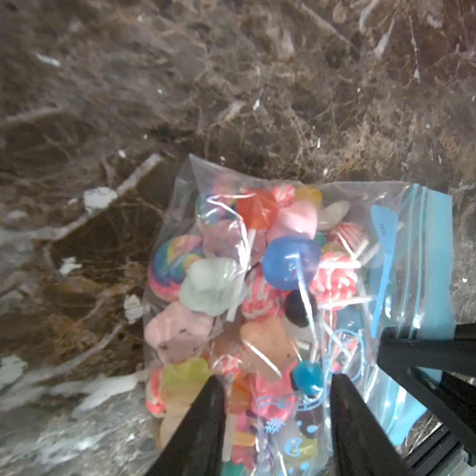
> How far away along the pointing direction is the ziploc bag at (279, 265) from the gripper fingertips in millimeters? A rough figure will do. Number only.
19
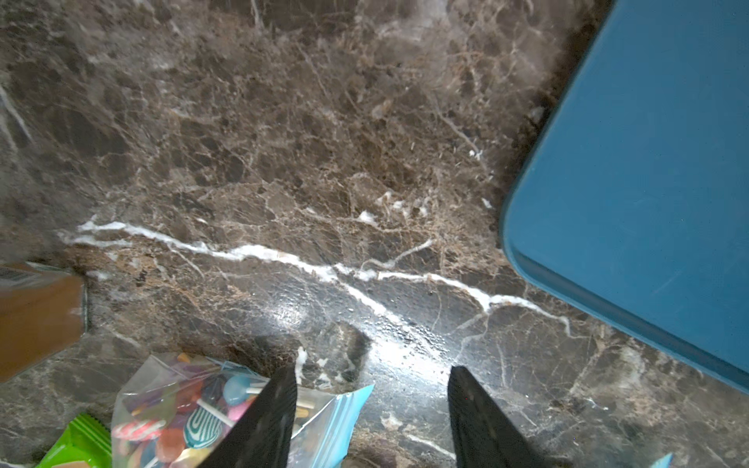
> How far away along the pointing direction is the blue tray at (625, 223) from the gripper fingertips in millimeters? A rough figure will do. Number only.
75
